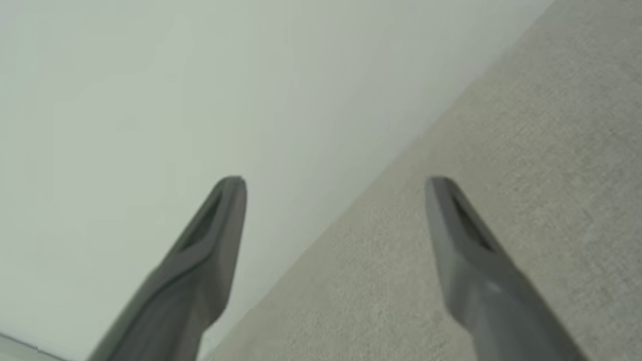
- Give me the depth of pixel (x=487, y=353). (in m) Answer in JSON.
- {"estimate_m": 0.074}
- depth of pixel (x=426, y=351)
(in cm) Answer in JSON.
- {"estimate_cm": 27.1}
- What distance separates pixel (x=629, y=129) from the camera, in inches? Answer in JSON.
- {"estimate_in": 9.2}
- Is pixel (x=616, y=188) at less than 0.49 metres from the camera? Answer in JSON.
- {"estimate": true}
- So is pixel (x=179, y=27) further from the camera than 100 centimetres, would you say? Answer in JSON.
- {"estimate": false}
